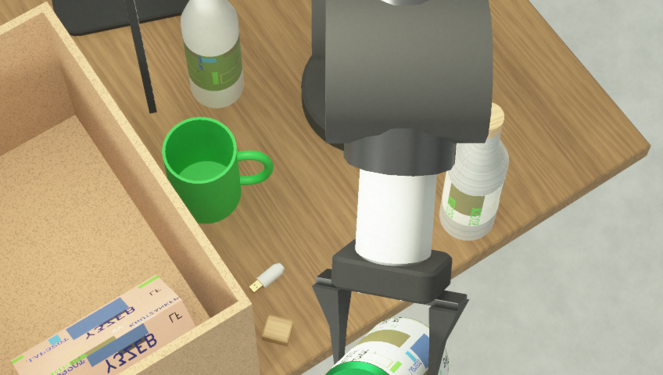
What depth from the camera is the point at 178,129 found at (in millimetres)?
1584

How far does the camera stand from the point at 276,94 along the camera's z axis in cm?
171.2

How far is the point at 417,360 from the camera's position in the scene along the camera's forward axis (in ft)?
3.88

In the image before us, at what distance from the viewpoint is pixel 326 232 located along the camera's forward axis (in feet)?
5.38

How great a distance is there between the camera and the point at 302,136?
1.69 m

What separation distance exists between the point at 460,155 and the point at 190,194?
286 mm

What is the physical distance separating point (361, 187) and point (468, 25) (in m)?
0.15

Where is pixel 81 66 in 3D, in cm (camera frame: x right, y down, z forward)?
(-24.1, -11.7, 147.3)

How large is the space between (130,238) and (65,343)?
0.504ft

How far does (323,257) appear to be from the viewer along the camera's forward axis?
1629 mm

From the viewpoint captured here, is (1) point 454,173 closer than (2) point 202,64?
Yes

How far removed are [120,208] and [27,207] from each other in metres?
0.10

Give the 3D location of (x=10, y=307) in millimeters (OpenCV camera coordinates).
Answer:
(-336, 126, 1599)

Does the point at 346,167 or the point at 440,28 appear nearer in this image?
the point at 440,28

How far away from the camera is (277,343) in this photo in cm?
158.3

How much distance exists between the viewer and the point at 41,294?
5.267 ft
